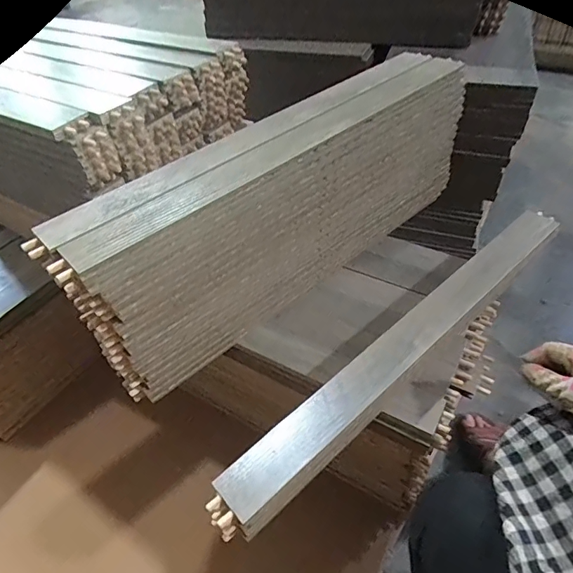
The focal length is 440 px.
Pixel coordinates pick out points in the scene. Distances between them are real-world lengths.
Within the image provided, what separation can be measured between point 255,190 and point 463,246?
2.103 ft

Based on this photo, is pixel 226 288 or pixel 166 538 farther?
pixel 166 538

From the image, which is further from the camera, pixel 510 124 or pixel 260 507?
pixel 510 124

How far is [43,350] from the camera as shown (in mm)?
827

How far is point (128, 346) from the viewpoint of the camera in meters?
0.525

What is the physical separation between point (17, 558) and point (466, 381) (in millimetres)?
732

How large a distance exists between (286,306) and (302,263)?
0.072 metres

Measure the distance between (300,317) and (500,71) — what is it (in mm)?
508

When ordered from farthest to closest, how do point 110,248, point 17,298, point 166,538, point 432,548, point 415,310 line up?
point 17,298, point 166,538, point 415,310, point 432,548, point 110,248

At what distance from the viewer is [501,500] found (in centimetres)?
44.8

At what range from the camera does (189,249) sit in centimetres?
49.9

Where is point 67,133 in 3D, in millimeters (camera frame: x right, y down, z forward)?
(-266, -186, 538)

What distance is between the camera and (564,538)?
1.397ft

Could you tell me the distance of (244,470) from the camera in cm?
47.6

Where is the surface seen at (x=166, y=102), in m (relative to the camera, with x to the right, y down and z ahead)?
(-0.170, -0.261, 0.630)

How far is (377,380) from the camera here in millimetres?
534

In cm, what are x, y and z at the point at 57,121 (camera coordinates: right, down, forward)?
(-31.1, -22.4, 60.1)

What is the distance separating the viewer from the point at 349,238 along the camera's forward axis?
0.729 meters

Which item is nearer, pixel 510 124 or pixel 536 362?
pixel 536 362

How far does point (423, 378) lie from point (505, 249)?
24.9cm

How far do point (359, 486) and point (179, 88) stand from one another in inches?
26.77

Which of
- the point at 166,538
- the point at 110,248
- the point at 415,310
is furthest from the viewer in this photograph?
the point at 166,538

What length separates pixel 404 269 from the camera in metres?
0.762
